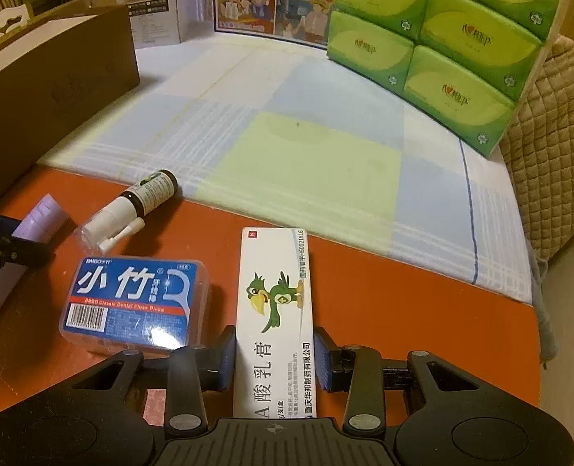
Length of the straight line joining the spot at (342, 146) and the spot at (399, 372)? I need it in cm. 23 centimetres.
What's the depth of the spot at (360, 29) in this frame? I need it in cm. 32 centimetres.
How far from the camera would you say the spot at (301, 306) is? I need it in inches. 5 inches.
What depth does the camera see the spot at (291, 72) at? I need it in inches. 14 inches.
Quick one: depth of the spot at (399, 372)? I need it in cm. 8 centimetres.
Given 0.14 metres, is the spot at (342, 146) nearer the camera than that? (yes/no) No.
